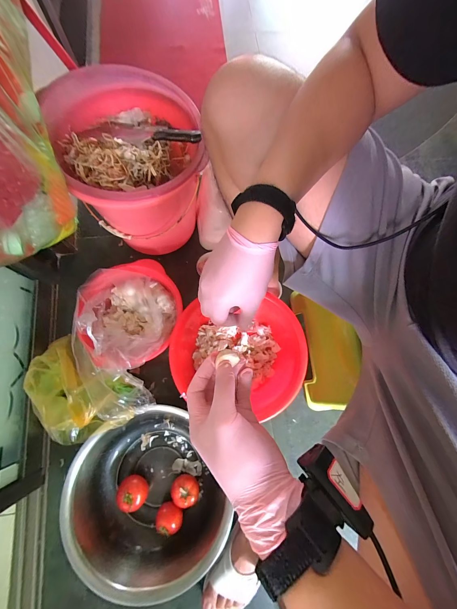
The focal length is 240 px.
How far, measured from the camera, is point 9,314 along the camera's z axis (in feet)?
1.961

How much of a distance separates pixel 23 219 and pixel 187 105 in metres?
0.456

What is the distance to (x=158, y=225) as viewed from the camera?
0.628m

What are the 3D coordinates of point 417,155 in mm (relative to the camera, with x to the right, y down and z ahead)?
(791, -624, 1025)

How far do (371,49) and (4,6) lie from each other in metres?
0.430

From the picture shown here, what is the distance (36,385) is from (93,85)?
70.6 centimetres

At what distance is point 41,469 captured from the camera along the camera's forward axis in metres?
0.617

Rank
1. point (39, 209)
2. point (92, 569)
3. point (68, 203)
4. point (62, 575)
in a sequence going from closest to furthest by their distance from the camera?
1. point (39, 209)
2. point (68, 203)
3. point (92, 569)
4. point (62, 575)

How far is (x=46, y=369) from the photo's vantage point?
0.585 meters

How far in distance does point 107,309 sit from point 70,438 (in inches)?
13.07

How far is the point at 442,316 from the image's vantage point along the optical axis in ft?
0.882

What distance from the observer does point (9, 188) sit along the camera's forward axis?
284 mm

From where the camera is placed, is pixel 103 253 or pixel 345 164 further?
pixel 103 253

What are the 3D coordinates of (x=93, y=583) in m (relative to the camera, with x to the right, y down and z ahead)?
(-0.276, 0.569, 0.499)

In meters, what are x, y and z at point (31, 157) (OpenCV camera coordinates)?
(-0.251, -0.187, 0.312)

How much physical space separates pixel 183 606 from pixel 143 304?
2.428 ft

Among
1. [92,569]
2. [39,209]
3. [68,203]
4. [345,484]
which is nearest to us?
[345,484]

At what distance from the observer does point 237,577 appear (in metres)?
0.546

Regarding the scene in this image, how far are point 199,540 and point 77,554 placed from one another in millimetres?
256

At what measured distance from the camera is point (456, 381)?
27.4 centimetres

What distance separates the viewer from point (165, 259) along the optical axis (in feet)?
2.701

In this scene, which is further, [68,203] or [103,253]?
[103,253]

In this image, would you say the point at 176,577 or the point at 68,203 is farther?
the point at 176,577
